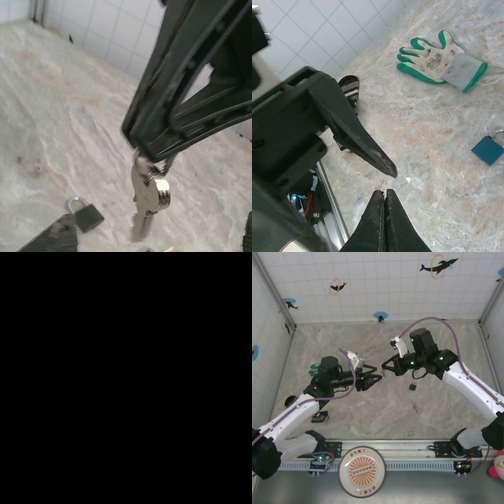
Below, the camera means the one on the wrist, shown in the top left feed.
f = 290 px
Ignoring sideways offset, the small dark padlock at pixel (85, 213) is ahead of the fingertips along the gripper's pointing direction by two hundred twelve millimetres.
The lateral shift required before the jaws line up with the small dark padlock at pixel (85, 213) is ninety-four millimetres left.
